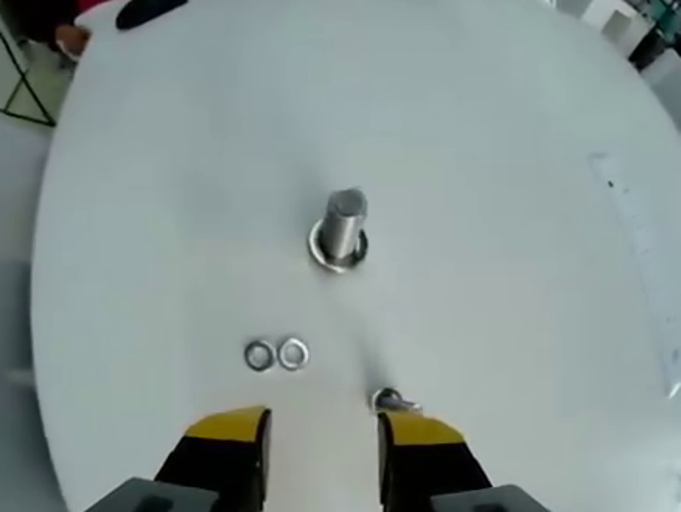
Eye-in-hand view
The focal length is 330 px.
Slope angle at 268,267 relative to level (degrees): 0
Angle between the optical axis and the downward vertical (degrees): 22
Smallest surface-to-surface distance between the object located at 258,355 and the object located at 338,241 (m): 0.056
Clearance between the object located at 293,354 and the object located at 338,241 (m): 0.044
